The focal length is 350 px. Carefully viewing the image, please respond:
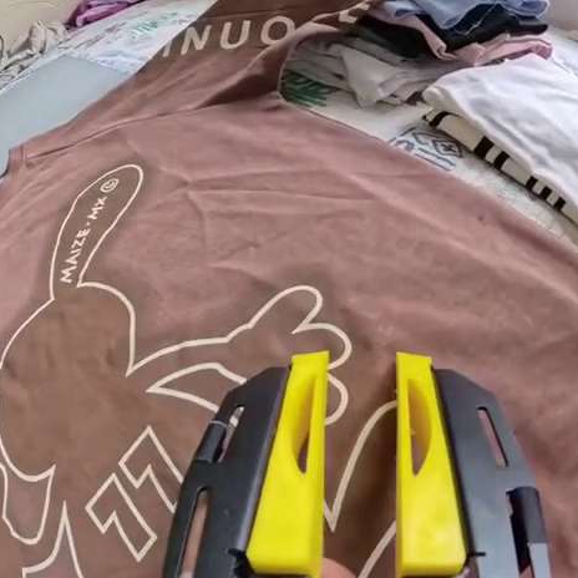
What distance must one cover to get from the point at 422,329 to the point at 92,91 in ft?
2.53

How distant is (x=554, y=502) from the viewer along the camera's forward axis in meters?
0.13

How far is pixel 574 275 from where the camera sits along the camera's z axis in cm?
22.9

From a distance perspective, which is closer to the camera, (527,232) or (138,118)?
(527,232)

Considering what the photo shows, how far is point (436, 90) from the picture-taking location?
373mm

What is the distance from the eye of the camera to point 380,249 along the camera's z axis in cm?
25.9

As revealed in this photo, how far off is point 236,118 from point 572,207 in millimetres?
386

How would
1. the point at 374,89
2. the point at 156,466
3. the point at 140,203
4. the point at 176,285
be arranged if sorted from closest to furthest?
the point at 156,466 → the point at 176,285 → the point at 140,203 → the point at 374,89

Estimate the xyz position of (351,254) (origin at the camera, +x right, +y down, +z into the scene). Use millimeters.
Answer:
(46, -26, 258)

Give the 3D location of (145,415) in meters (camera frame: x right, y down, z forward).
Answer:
(-0.093, 0.075, 0.205)

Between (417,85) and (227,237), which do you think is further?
(417,85)

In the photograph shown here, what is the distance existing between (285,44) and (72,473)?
508mm

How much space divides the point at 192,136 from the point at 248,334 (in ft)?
0.89

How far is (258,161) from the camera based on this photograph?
1.118 ft

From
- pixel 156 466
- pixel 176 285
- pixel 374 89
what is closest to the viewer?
pixel 156 466

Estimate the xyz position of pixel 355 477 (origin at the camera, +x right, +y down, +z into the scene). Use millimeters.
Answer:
(33, 100, 166)

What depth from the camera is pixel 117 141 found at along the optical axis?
412 mm

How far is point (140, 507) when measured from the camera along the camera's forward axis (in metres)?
0.17

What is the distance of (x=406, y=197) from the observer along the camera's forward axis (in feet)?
0.97

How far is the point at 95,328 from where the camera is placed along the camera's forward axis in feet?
0.83

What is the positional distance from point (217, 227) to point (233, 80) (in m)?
0.26

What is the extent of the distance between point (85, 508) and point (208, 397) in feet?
0.37

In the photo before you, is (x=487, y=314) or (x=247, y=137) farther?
(x=247, y=137)
